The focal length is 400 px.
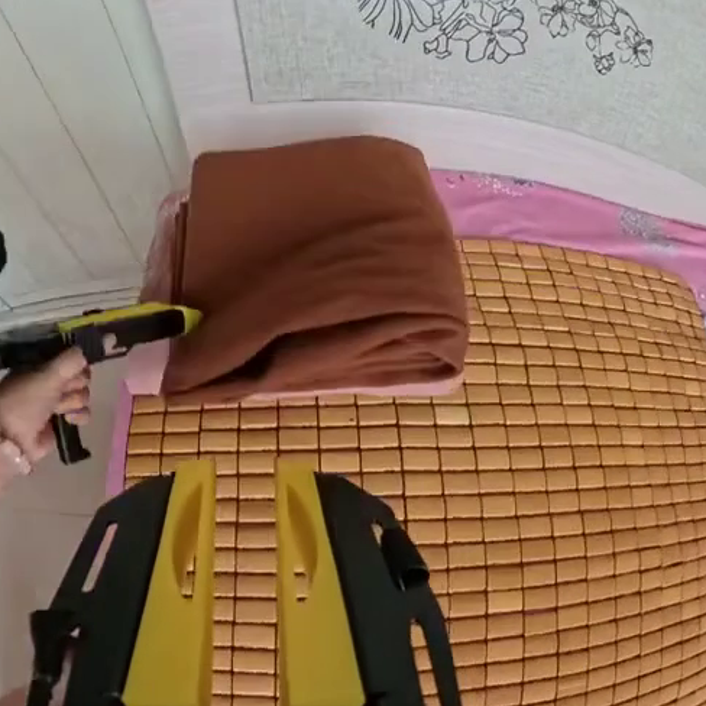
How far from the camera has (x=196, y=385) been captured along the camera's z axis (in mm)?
432

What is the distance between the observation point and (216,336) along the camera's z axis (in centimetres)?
43.8

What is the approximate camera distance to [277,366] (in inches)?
16.75

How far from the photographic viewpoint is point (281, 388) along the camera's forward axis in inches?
17.18

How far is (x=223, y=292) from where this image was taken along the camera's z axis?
0.474m

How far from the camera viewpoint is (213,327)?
0.445 meters
